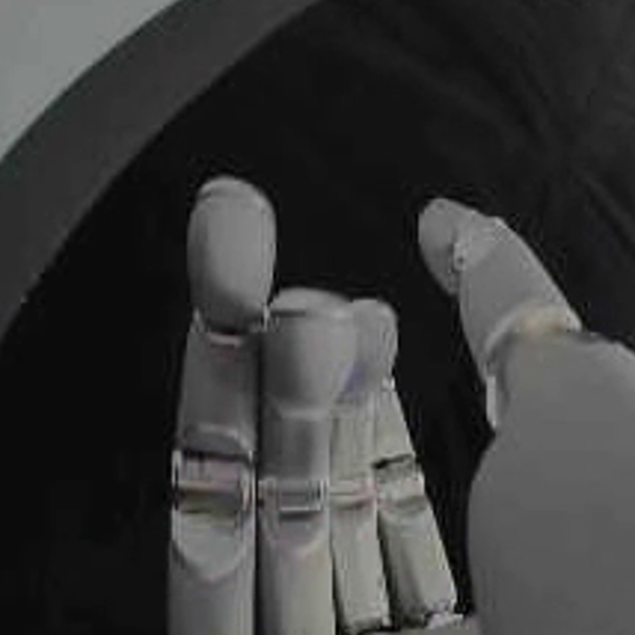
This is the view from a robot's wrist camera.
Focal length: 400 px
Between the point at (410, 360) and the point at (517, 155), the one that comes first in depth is the point at (410, 360).
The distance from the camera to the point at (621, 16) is 1131 millimetres.
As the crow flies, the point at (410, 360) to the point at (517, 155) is 474 millimetres.
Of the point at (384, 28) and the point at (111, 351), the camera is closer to the point at (111, 351).
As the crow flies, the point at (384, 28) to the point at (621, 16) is 1155 millimetres.
